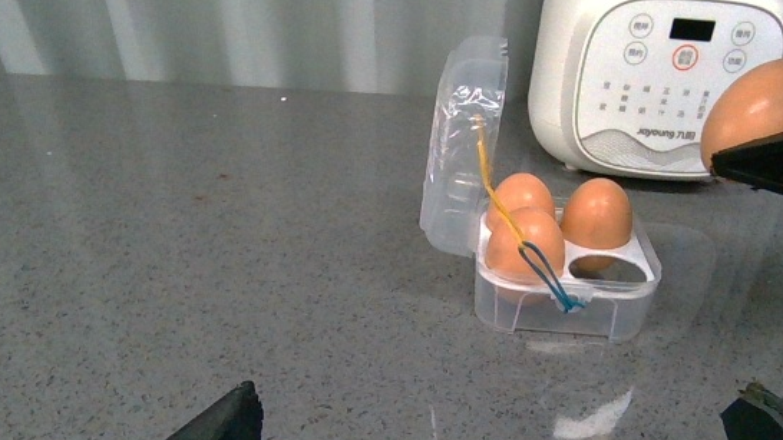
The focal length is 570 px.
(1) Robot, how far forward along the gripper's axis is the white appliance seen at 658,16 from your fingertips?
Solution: 381 millimetres.
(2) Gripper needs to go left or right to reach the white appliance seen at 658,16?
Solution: Right.
